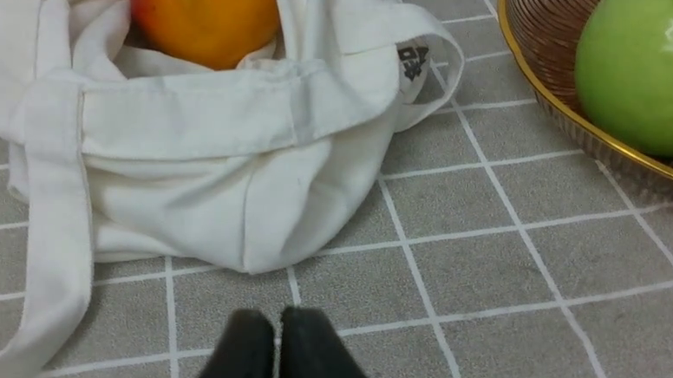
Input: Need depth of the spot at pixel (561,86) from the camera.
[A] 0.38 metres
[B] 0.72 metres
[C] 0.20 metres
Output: A
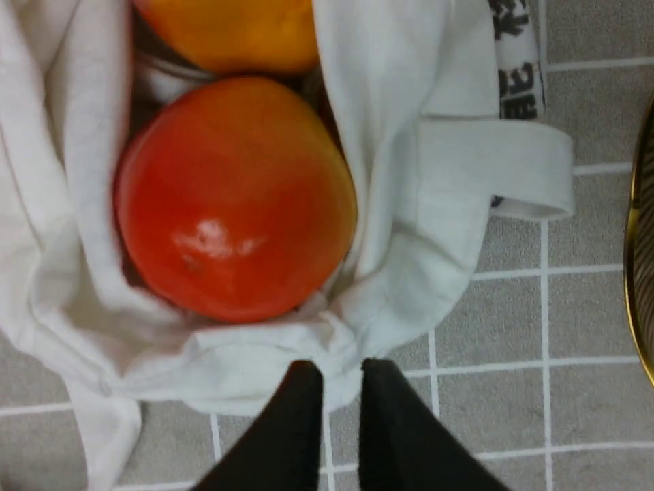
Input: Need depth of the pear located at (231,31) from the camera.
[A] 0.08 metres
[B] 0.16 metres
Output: B
